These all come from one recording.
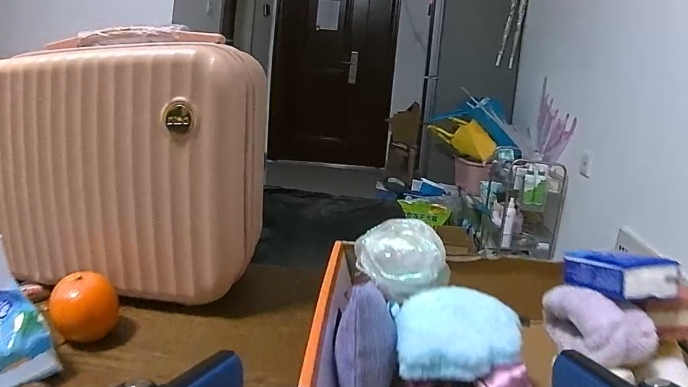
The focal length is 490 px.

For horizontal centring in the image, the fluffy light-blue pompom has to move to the left.
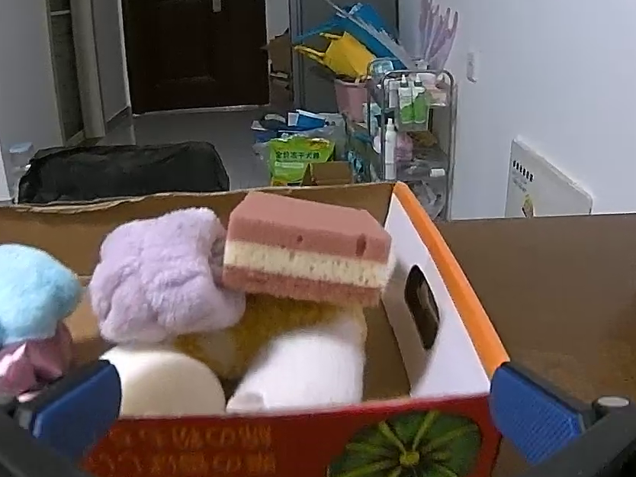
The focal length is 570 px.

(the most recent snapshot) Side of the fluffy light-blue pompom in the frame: left.
